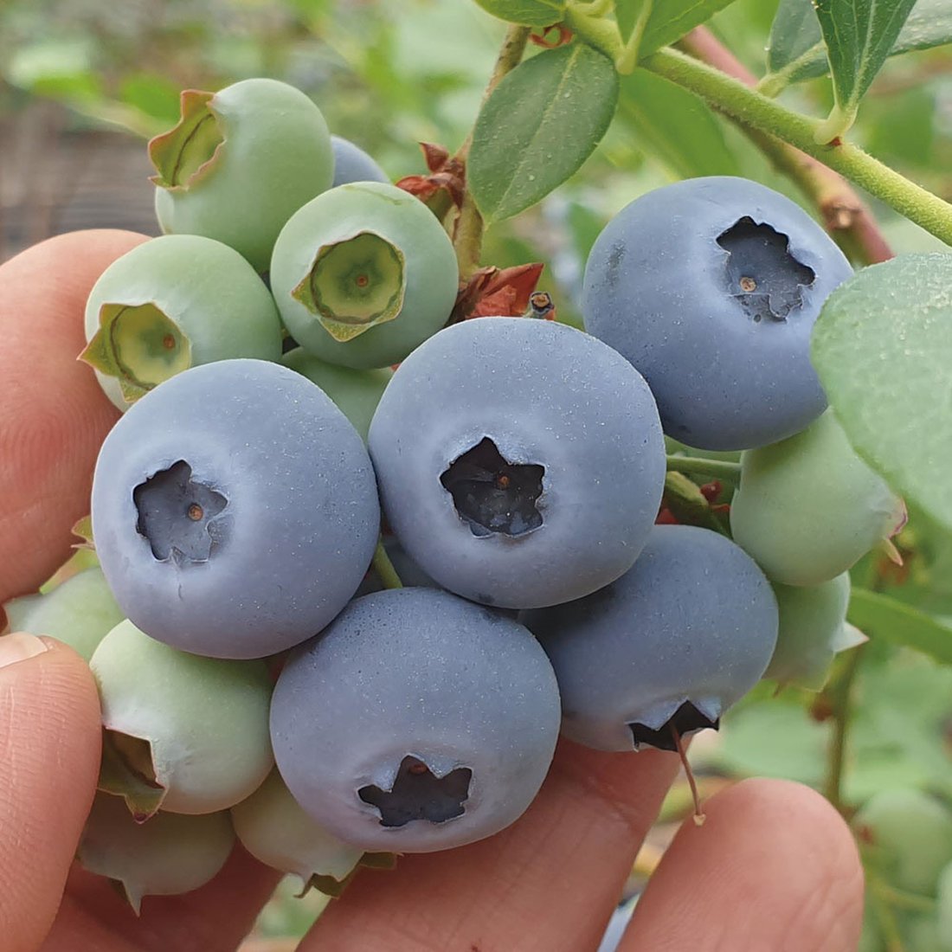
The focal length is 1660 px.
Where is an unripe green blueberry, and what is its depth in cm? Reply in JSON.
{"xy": [179, 725], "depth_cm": 12.1}
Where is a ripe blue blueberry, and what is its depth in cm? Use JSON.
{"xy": [235, 511], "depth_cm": 11.2}
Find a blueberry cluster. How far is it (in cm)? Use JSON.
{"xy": [454, 486], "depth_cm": 11.5}
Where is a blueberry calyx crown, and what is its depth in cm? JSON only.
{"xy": [419, 794], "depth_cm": 12.1}
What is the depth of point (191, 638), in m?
0.116
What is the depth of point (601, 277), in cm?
12.6
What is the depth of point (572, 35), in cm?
13.5
